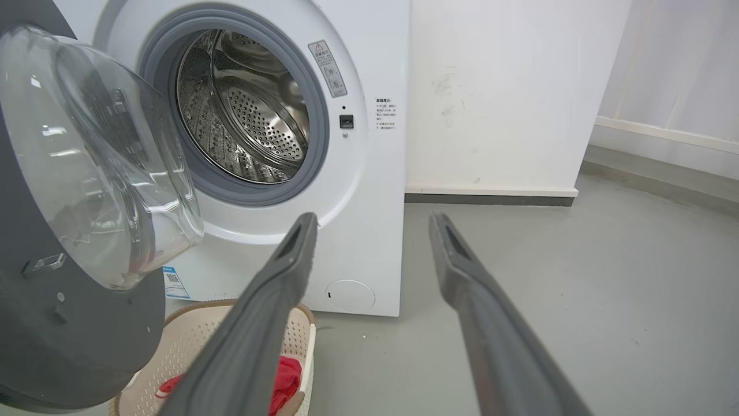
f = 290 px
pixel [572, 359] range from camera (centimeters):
59.4
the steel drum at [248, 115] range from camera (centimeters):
86.7
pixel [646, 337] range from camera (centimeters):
62.3
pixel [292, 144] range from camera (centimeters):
89.7
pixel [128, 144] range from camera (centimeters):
26.4
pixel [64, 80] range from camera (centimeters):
21.9
